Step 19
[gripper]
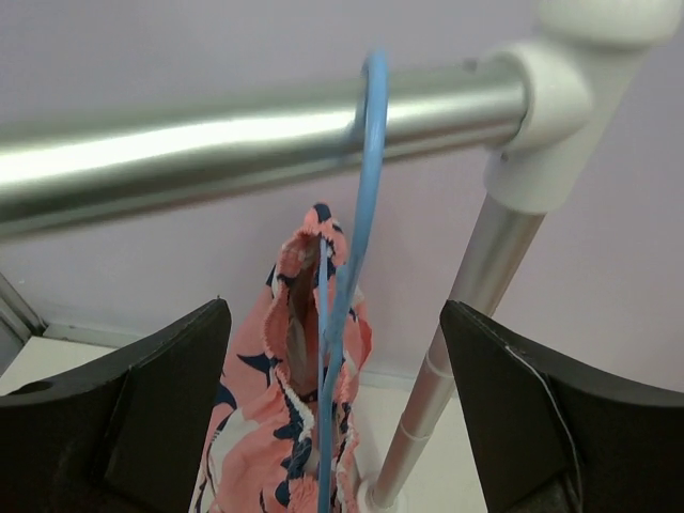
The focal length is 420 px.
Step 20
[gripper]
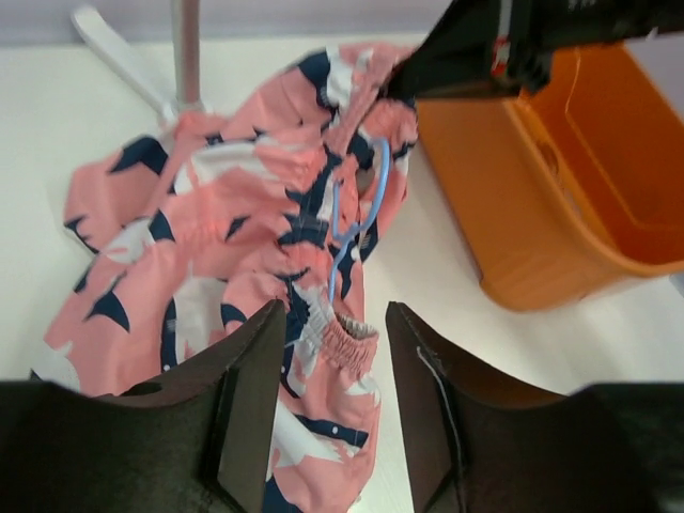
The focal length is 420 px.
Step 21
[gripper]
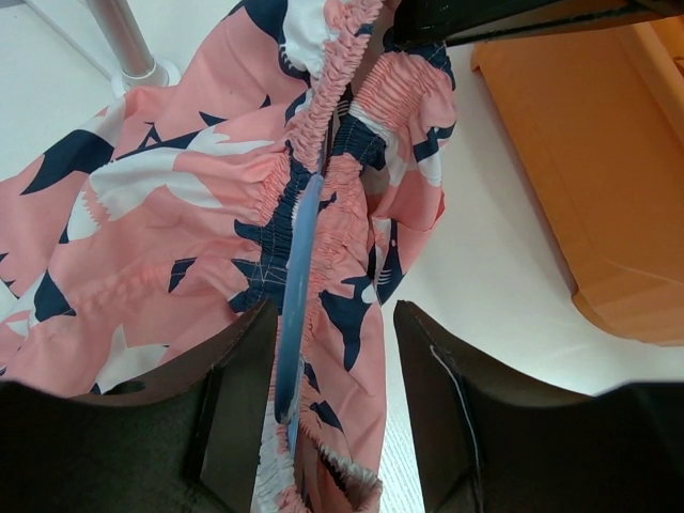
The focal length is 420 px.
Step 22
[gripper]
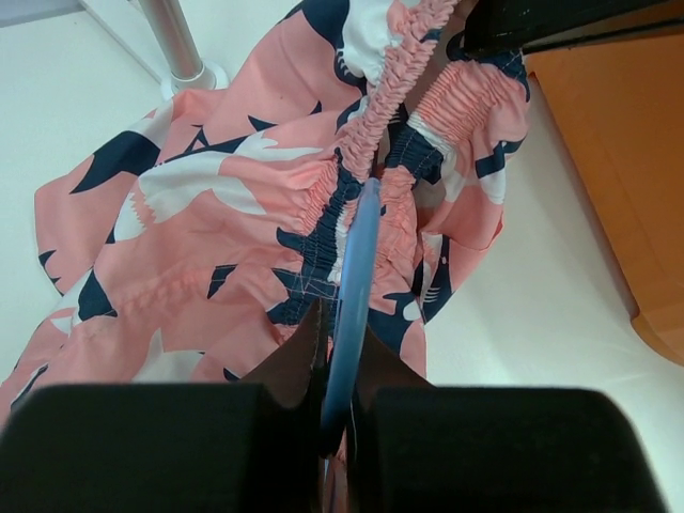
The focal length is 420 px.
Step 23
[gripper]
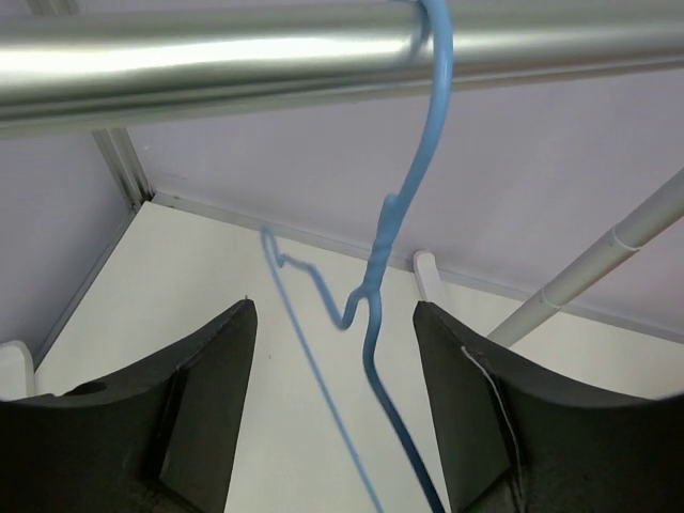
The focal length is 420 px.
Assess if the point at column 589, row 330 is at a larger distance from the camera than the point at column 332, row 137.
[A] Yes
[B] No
A
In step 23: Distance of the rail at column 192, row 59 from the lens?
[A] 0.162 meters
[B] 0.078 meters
B
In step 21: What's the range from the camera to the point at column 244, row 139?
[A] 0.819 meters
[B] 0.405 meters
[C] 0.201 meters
C
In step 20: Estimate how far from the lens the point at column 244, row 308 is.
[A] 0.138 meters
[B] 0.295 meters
B
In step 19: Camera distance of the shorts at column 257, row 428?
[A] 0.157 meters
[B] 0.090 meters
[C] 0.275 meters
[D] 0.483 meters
C
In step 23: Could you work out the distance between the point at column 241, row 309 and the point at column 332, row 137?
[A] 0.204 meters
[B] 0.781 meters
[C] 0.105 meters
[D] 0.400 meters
D
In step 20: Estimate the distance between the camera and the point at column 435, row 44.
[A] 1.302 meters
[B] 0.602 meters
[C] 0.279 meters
C
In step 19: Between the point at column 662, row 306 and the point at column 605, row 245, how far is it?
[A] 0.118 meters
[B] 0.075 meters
A
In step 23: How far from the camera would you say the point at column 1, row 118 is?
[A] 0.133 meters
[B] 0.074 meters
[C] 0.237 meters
B
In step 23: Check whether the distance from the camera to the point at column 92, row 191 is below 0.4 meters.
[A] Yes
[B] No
B
